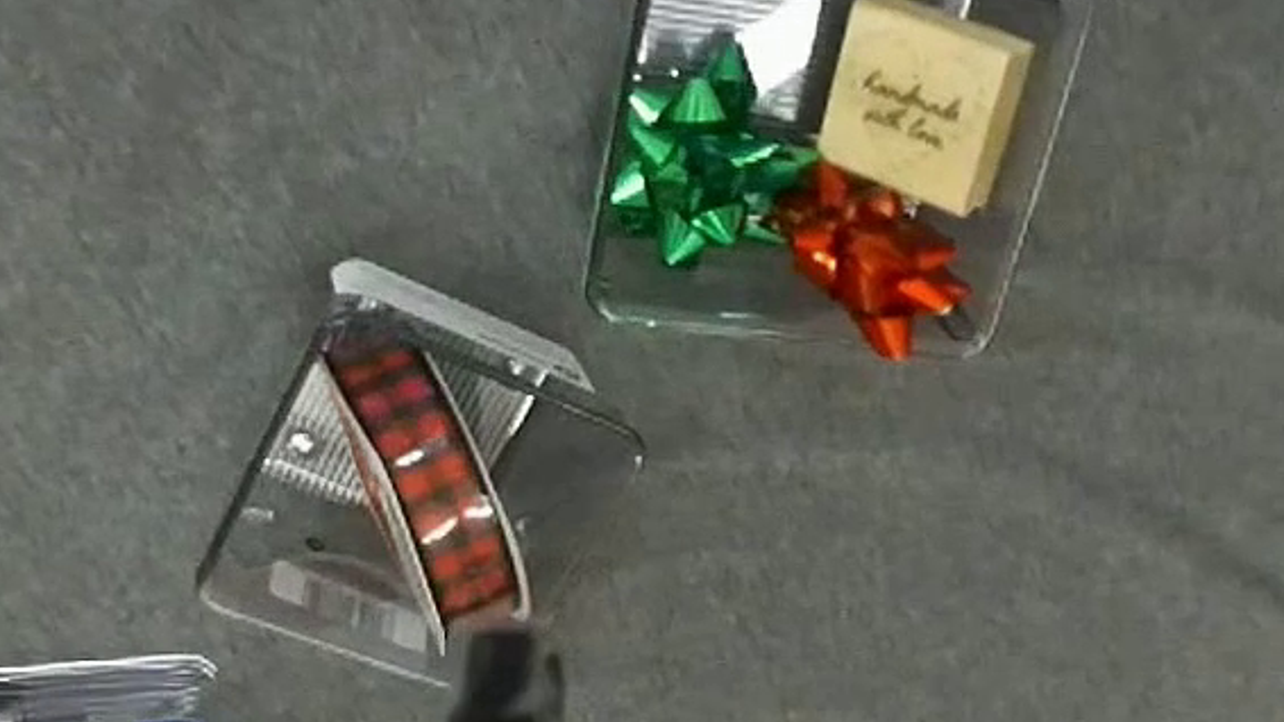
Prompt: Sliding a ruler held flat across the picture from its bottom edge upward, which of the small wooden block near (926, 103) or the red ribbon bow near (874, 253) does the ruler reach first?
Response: the red ribbon bow

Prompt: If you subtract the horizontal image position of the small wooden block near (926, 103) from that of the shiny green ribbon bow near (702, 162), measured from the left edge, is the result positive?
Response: no

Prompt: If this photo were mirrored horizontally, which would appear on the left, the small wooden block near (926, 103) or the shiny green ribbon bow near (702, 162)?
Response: the small wooden block

